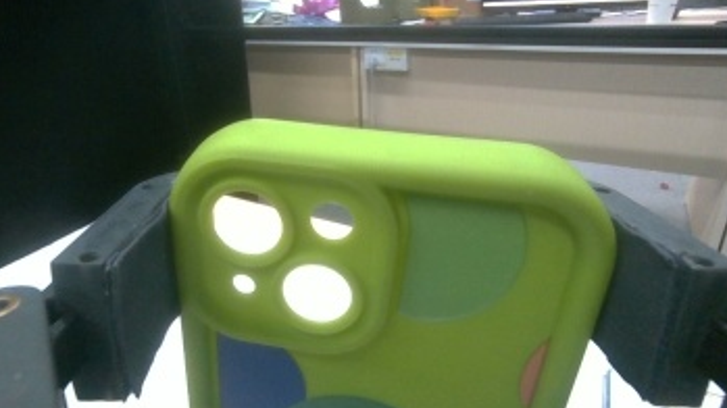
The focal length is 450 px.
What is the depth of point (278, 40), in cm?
146.5
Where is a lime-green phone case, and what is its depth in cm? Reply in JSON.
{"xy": [415, 309], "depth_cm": 8.3}
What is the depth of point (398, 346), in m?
0.086
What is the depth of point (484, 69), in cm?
150.5
